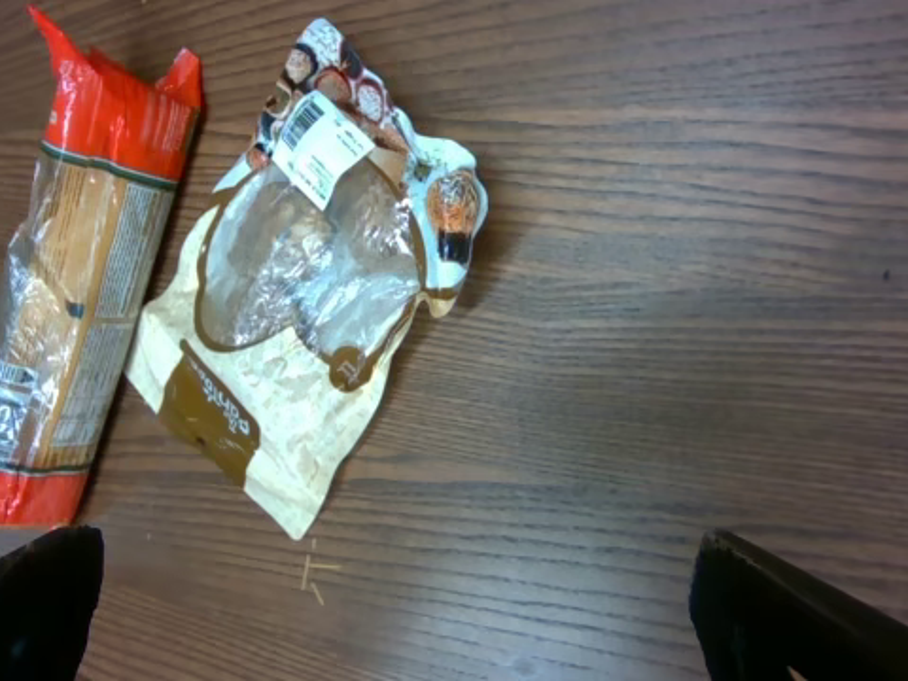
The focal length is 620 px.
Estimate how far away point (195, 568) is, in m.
0.37
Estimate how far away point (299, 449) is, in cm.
30.0
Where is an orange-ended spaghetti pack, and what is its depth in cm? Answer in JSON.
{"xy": [118, 133], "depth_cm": 30.1}
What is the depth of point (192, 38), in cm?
33.6
